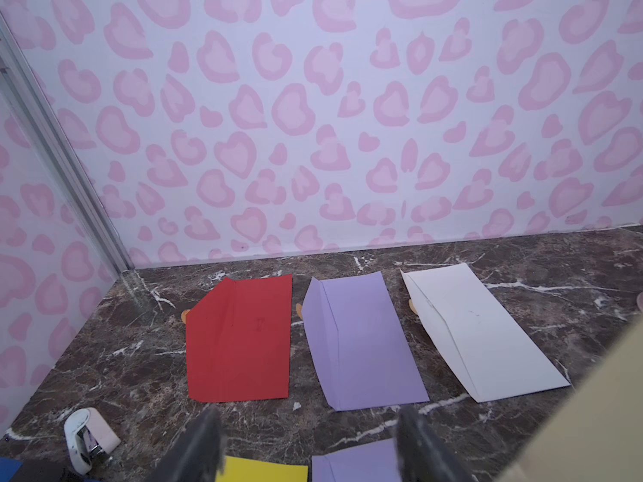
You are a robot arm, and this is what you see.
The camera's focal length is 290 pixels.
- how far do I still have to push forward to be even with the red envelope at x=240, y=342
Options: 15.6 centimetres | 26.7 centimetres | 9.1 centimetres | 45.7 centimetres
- 26.7 centimetres
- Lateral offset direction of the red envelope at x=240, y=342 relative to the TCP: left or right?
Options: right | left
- left
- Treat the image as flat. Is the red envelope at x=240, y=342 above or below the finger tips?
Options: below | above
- above
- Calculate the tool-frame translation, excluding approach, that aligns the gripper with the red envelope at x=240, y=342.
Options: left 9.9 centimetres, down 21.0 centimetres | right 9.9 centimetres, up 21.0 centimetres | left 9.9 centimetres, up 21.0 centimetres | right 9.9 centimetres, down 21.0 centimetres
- left 9.9 centimetres, down 21.0 centimetres
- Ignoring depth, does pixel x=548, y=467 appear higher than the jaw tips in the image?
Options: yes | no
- no
